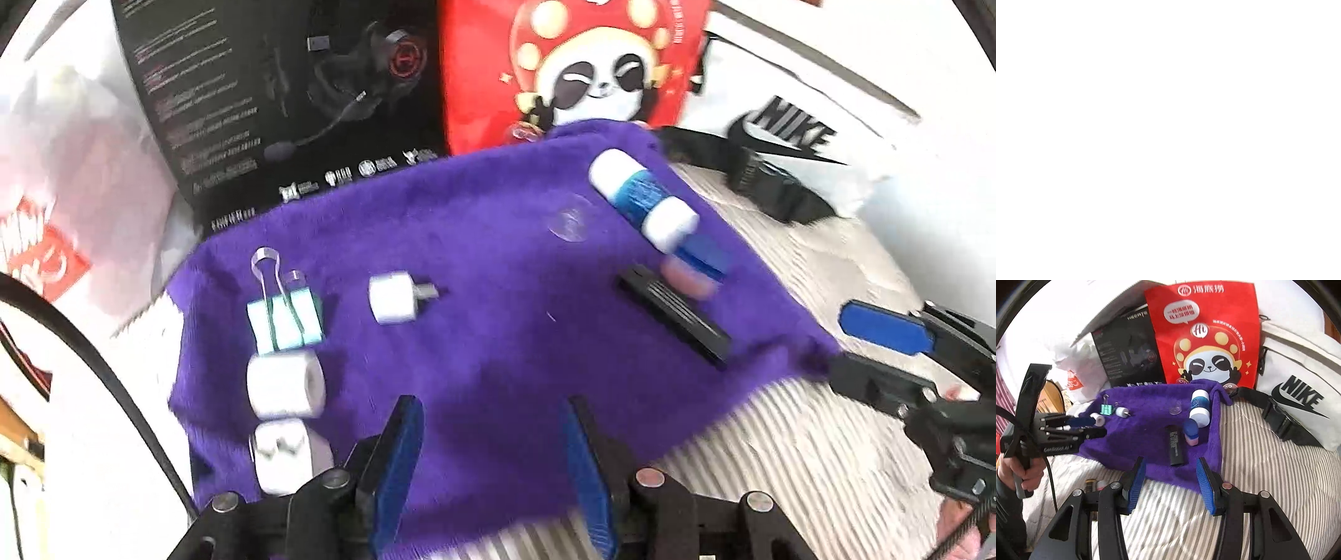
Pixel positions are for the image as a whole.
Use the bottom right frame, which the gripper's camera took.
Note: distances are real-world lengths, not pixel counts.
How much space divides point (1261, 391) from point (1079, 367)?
1.660 feet

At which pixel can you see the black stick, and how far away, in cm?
[1176,448], 20.2 cm

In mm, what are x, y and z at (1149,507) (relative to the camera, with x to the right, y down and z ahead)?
(-30, 111, 156)

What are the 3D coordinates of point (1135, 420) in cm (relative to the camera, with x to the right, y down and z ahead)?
(-7.8, -1.1, 28.3)

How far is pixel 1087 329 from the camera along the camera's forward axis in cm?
20.2

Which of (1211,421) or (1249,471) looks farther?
(1211,421)

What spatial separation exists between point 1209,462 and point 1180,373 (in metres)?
0.224

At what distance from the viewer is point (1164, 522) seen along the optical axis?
13.8 cm

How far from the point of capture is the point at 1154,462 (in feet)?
0.664

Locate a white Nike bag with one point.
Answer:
(1298, 383)

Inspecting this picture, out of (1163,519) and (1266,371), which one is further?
(1266,371)

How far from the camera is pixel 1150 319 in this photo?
9.08 inches

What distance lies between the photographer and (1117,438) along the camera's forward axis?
0.256 metres

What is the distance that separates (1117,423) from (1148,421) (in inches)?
3.09

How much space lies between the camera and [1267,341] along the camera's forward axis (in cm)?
17.8

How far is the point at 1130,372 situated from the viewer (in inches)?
14.12

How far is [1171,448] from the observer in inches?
7.98

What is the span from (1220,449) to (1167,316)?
0.276m

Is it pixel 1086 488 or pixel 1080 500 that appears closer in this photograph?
pixel 1080 500
